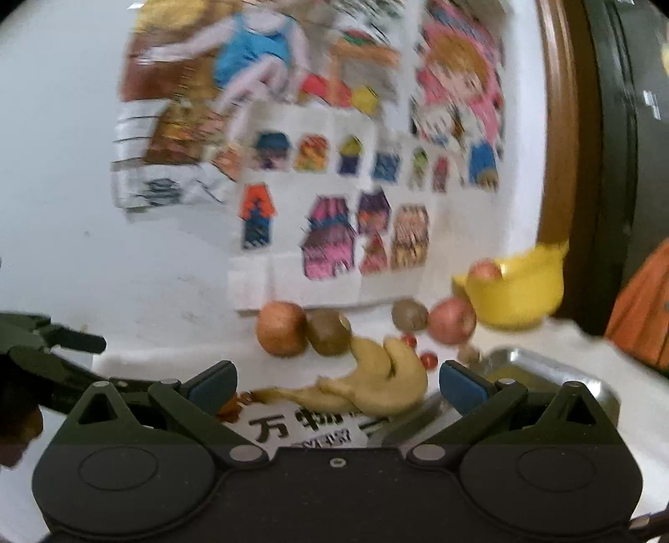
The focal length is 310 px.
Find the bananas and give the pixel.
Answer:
(376, 380)

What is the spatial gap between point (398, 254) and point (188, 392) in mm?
418

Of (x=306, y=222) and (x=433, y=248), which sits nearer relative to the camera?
(x=306, y=222)

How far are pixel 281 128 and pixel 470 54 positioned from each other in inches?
16.22

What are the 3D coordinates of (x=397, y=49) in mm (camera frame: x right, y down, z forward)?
(91, -363, 367)

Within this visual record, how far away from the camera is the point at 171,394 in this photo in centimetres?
7.6

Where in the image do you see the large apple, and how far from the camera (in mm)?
(281,329), 352 mm

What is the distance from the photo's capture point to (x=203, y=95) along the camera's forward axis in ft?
0.927

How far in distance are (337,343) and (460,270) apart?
1.071 feet

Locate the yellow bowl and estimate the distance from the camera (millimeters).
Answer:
(519, 293), 414 millimeters

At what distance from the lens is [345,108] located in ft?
1.202

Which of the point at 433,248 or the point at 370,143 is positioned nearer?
the point at 370,143

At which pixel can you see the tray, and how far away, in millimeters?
(544, 368), 354 millimeters

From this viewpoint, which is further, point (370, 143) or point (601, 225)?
point (601, 225)

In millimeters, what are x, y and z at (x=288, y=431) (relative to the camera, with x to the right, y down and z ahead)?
(-43, 128, 255)

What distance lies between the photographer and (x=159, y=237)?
1.039ft

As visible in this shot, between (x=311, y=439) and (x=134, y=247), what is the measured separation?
11.11 inches

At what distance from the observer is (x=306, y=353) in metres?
0.385

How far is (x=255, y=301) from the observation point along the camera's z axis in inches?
15.36

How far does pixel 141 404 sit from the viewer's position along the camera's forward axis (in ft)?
0.235

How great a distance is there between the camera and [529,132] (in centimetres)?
53.7
